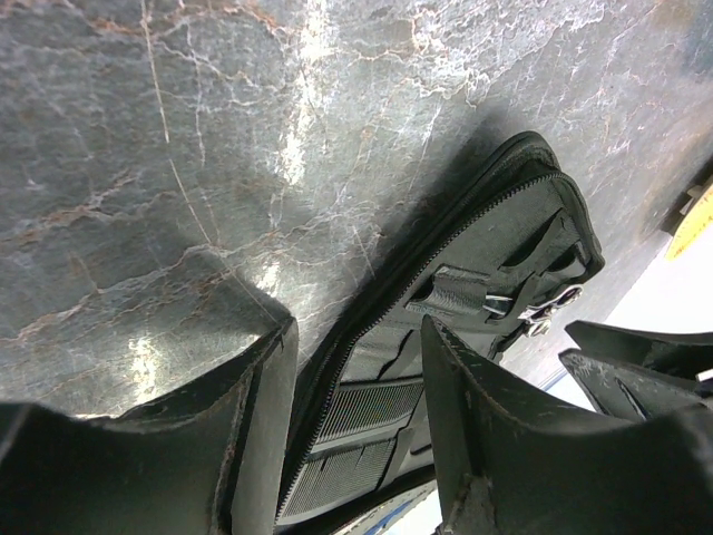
From the viewpoint of this photo, pixel (x=17, y=299) is eight centimetres away.
The distance from the camera to pixel (x=26, y=207) comes out to eight centimetres.
Along the camera's viewing axis, pixel (x=658, y=279) is seventy centimetres out.
The Euclidean distance from pixel (x=353, y=463) to pixel (x=17, y=299) measures nineteen centimetres.
Pixel (x=57, y=196) appears at a camera distance of eight centimetres.
